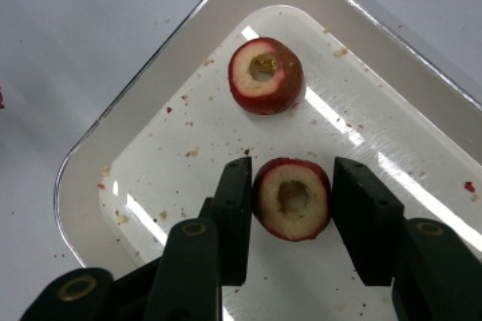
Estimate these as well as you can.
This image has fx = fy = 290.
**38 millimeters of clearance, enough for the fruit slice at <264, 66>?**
Yes.

